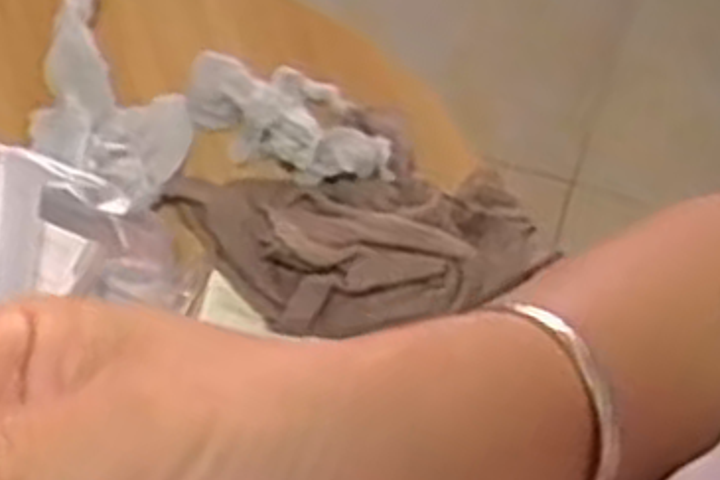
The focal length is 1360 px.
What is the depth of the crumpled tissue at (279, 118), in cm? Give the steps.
Opposite edges: (189, 74), (394, 170)
Physical size ≈ 13.9 cm
Size in the image = √((394 - 189)² + (170 - 74)²) = 226 px
Distance = focal length · physical size / size in the image = 1360 · 13.9 / 226 = 83.6 cm
